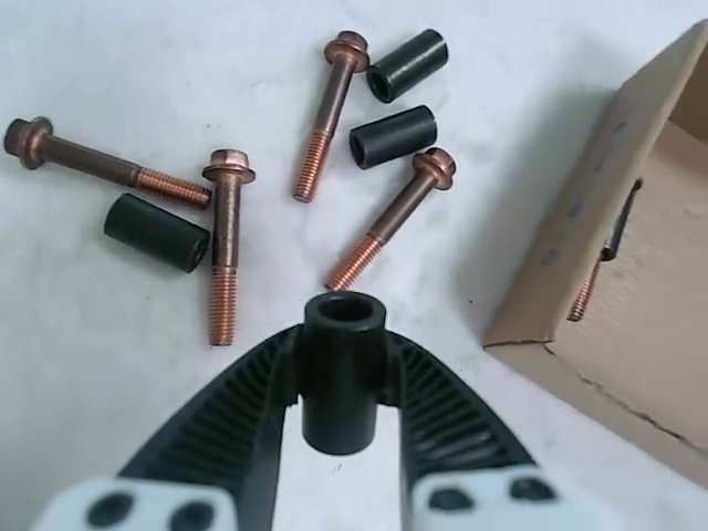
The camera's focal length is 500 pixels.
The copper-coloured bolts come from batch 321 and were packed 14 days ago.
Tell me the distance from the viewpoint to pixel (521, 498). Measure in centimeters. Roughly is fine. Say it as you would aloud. Seven centimetres.
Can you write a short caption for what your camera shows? A gripper holds a black cylinder above a pale surface scattered with copper-coloured bolts and black sleeves, beside a cardboard box.
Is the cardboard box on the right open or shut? Open
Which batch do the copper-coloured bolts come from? The copper-coloured bolts come from batch 321.
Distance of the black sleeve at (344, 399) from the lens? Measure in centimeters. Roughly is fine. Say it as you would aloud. Twelve centimetres.
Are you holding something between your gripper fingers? Yes, a black hollow cylinder is held between the fingers.
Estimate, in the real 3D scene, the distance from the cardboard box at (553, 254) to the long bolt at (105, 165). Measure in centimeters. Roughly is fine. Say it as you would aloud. Eighteen centimetres.
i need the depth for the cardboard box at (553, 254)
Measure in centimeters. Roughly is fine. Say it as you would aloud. Twenty centimetres.
